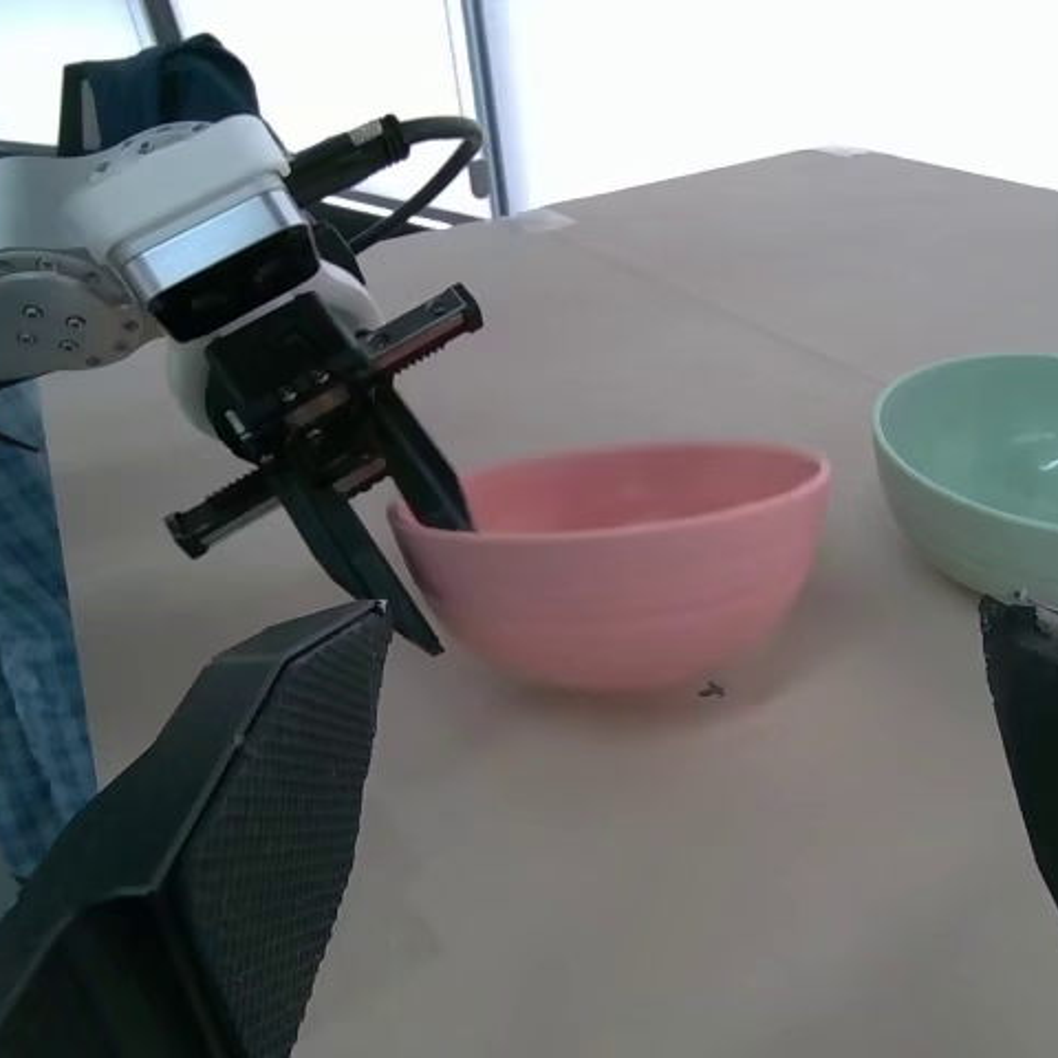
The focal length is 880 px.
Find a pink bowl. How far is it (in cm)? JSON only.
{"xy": [622, 571], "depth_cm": 22.4}
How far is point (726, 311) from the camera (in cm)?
55.5
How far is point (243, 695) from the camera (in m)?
0.07
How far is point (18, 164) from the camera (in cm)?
26.9
